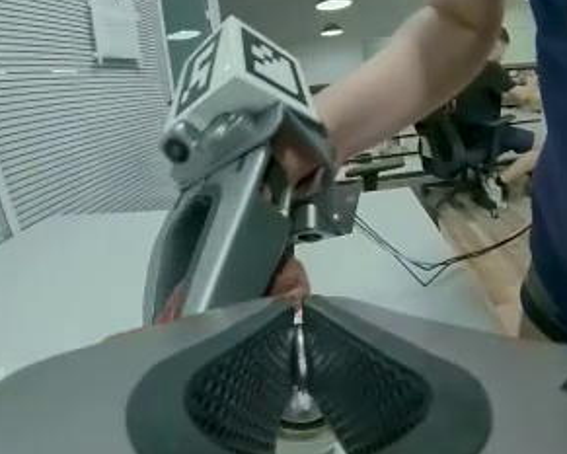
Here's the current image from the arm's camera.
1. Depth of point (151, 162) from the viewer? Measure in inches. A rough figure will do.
around 54 in
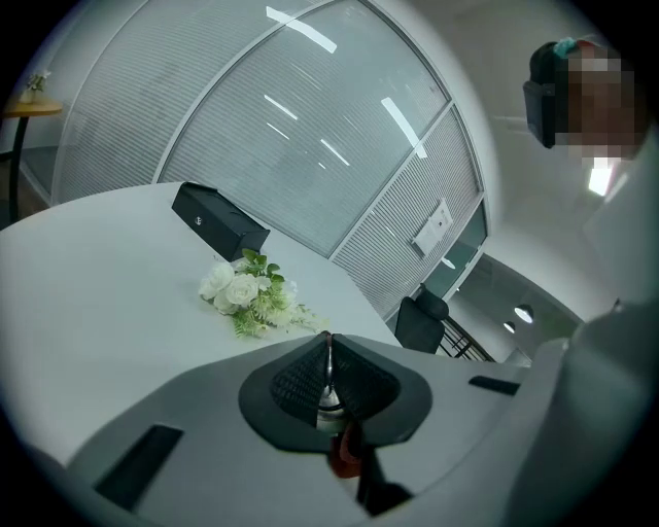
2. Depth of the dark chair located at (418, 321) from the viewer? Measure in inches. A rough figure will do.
around 35 in
